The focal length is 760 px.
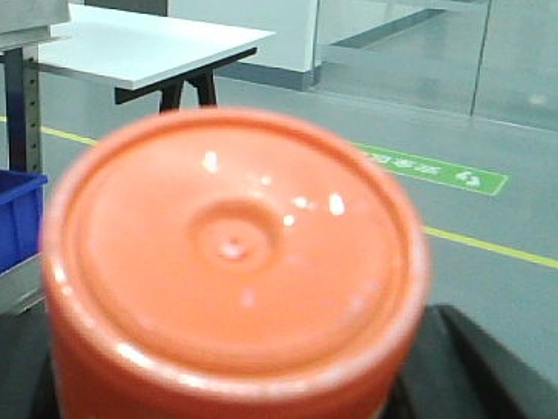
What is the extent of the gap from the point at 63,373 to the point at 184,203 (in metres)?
0.024

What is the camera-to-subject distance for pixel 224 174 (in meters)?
0.092

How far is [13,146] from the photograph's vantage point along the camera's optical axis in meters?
1.609

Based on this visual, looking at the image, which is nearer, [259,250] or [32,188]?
[259,250]

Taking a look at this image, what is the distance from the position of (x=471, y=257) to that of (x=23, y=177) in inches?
58.95

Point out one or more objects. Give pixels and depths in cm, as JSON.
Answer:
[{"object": "green floor sign", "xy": [428, 171], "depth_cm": 318.5}, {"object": "white table", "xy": [160, 48], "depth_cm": 188.2}]

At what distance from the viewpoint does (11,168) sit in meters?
1.625

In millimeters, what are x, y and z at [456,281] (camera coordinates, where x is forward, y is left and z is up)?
(2344, -521, -210)

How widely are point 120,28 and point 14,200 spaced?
805mm

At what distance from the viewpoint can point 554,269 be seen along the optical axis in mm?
2472

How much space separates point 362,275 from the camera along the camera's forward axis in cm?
8.6

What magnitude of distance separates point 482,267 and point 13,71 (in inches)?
61.22

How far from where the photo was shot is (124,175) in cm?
9.1

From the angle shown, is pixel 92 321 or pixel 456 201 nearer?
pixel 92 321

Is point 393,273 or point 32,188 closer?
point 393,273

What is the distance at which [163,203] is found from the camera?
0.291 feet

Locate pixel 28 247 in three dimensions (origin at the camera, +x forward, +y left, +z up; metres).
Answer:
(1.547, 0.519, -0.081)

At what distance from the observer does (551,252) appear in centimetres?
257.1
